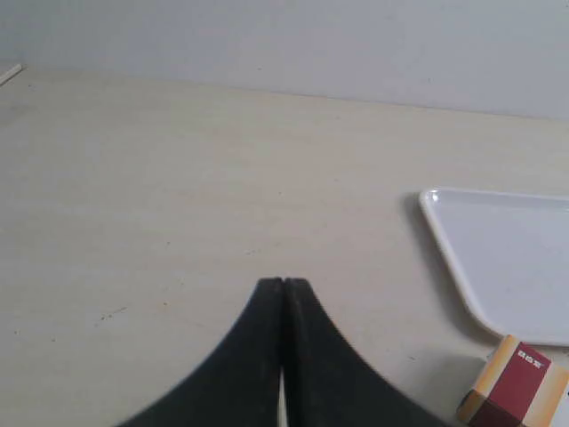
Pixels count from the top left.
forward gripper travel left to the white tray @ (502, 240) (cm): 28.2
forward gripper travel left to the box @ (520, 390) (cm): 10.2
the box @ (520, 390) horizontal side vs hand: right
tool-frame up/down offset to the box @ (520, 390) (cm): down by 12.8
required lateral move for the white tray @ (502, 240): right
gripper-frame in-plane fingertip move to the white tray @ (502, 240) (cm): right by 21.0 and down by 12.0
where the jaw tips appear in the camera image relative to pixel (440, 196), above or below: below
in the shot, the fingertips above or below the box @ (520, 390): above
